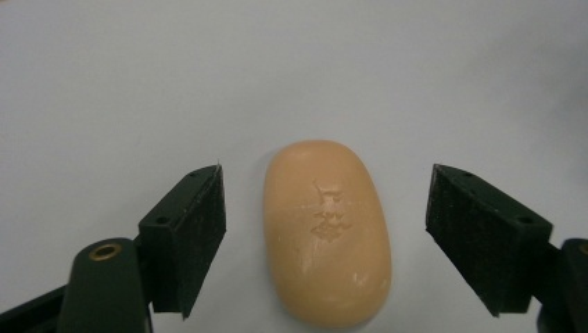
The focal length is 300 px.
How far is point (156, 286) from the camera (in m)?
0.068
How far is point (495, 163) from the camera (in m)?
0.184
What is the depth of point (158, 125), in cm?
18.8
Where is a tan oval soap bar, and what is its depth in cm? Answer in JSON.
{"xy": [327, 243], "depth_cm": 12.9}
